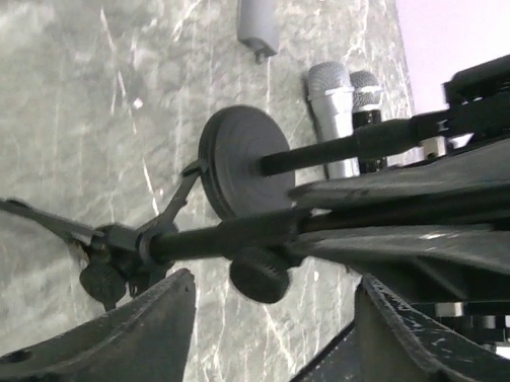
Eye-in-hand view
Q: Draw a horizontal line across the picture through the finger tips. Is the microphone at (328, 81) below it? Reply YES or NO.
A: NO
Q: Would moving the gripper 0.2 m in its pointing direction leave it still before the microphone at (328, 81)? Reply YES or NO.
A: YES
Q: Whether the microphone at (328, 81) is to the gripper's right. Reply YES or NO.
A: YES
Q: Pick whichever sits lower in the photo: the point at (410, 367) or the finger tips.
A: the point at (410, 367)
